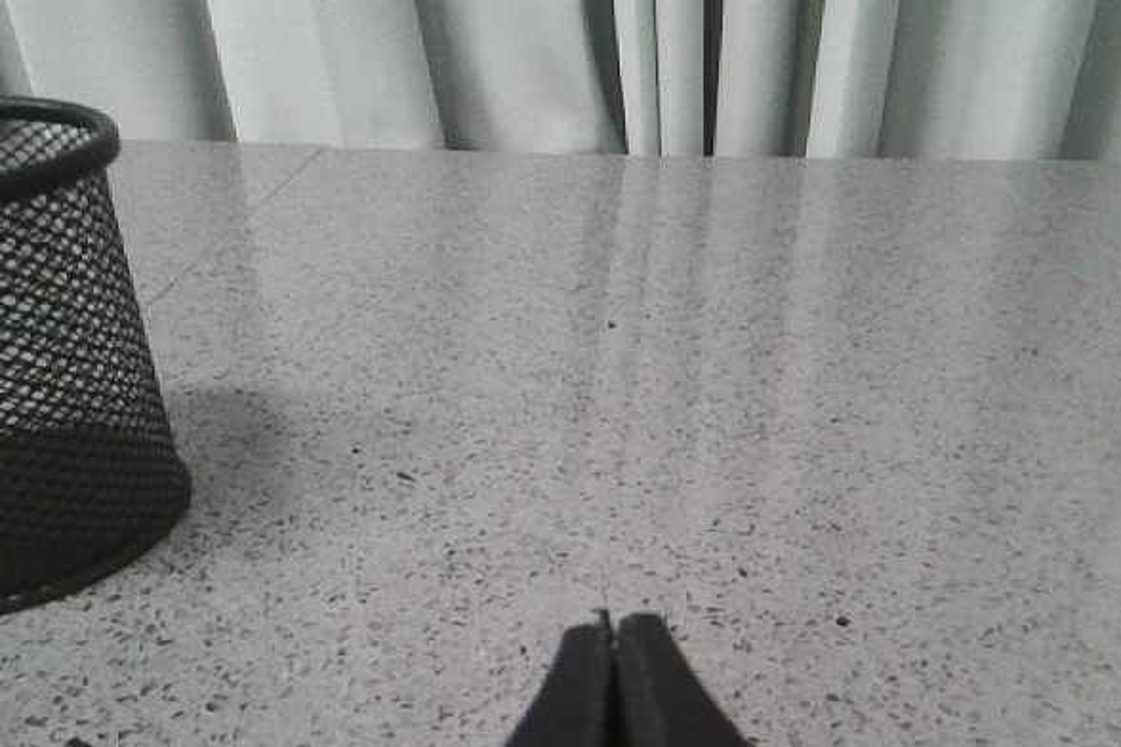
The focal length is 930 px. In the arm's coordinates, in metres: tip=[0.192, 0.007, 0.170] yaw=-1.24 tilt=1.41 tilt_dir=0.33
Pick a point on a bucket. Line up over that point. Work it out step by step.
Bucket: at (67, 363)
Spot straight below the gripper: below the picture
Error right in the picture ≈ -0.120 m
Error up in the picture ≈ 0.105 m
Picture right, in the arm's axes = (cos(yaw), sin(yaw)) = (cos(-1.24), sin(-1.24)) = (0.325, -0.946)
Picture up, in the arm's axes = (-sin(yaw), cos(yaw)) = (0.946, 0.325)
Move = error right × picture right + error up × picture up = -0.120 × (0.325, -0.946) + 0.105 × (0.946, 0.325) = (0.060, 0.148) m
New position = tip + move = (0.192, 0.007) + (0.060, 0.148) = (0.252, 0.155) m
Distance to move = √(0.060² + 0.148²) = 0.160 m
Lined up before the move (within 0.02 m)? 0.160 ≥ 0.02, so no
